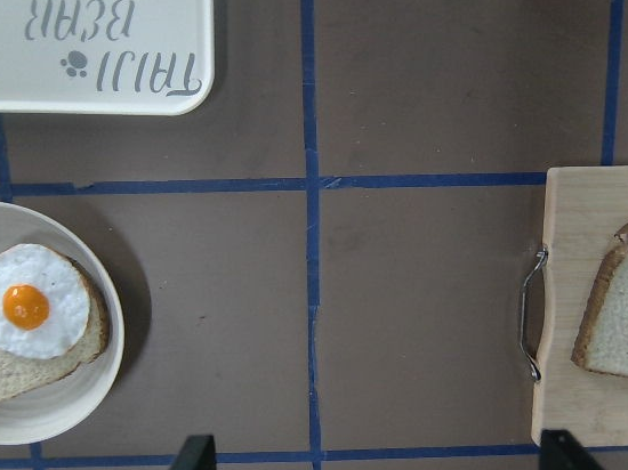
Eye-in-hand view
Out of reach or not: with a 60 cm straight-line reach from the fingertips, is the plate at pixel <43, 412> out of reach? Nope
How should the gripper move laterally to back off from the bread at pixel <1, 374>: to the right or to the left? Right
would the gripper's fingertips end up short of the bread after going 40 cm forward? Nope
